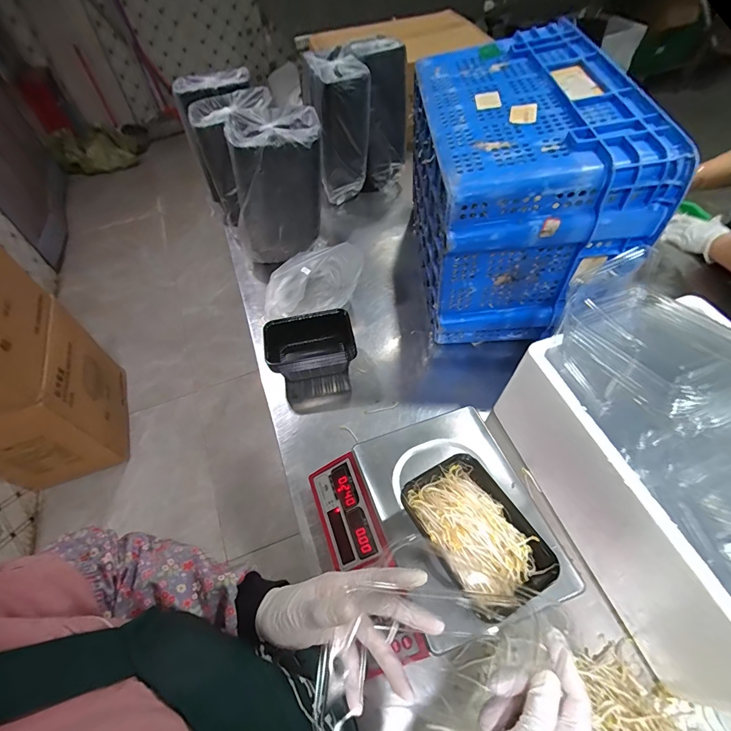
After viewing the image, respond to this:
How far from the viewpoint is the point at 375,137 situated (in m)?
1.103

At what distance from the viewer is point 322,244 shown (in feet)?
3.394

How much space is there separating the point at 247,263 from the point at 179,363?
1.029m

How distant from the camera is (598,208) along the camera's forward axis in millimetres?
574

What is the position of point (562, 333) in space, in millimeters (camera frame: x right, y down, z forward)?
(294, -45, 584)

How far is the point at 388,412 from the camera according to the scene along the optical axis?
0.756 m

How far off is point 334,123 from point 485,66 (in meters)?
0.394

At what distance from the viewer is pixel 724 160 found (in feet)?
3.428

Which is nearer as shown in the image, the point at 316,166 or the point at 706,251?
the point at 316,166

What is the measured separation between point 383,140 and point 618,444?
3.314 ft

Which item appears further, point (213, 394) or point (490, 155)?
point (213, 394)

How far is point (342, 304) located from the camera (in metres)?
0.867

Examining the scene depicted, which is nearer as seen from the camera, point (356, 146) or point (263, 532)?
point (356, 146)

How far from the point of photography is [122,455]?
1430 mm

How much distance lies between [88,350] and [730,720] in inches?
75.56

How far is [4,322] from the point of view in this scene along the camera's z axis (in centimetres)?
102.3

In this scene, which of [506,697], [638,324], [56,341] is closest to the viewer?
[506,697]

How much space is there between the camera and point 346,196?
1196mm

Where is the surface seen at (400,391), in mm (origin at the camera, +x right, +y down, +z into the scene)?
(70, 57, 778)

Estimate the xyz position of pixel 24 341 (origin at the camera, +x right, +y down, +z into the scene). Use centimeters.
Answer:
(-105.9, -7.0, 108.7)

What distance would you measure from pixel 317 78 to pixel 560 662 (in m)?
1.183

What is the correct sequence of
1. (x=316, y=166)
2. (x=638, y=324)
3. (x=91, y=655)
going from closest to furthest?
(x=91, y=655)
(x=638, y=324)
(x=316, y=166)

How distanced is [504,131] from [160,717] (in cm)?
81.2
